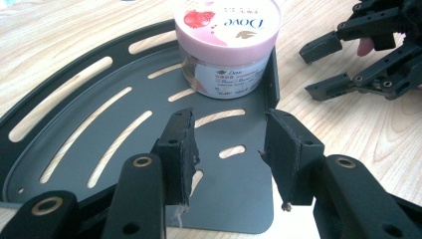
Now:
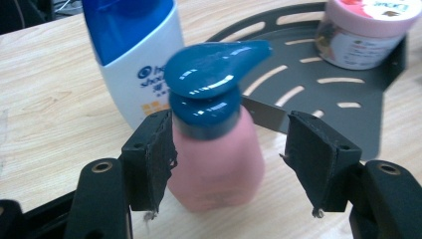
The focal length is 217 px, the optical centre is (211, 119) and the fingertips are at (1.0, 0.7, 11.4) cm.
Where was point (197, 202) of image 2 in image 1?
out of view
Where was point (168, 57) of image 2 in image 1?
out of view
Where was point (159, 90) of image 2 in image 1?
out of view
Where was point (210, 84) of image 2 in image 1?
out of view
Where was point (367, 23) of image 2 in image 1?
[222, 52]
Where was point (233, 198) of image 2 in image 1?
out of view
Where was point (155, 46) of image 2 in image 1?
out of view
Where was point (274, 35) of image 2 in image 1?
[132, 68]
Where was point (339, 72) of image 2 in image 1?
[217, 104]
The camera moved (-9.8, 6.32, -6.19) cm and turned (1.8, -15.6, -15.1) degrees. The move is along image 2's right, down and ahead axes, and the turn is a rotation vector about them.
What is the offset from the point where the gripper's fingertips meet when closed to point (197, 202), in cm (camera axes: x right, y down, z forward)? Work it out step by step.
Same point in image 1: out of view, so can't triangulate
Depth ≈ 17.3 cm
Right of the camera = (x - centre x) * depth / focal length = (197 - 211) * 17.3 / 217 = -1.1 cm
Down from the camera = (y - centre y) * depth / focal length = (202 - 119) * 17.3 / 217 = 6.6 cm
Offset = (right, down, depth) - fingertips = (-1.1, 6.6, 17.3) - (1.0, 0.7, 11.4) = (-2.1, 5.9, 5.9) cm
Between the fingers? no
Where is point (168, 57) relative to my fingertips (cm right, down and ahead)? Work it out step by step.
Same point in image 1: out of view, so can't triangulate
Depth ≈ 13.2 cm
Right of the camera = (x - centre x) * depth / focal length = (168 - 211) * 13.2 / 217 = -2.6 cm
Down from the camera = (y - centre y) * depth / focal length = (57 - 119) * 13.2 / 217 = -3.8 cm
Offset = (right, down, depth) - fingertips = (-2.6, -3.8, 13.2) - (1.0, 0.7, 11.4) = (-3.6, -4.5, 1.8) cm
Between the fingers? no
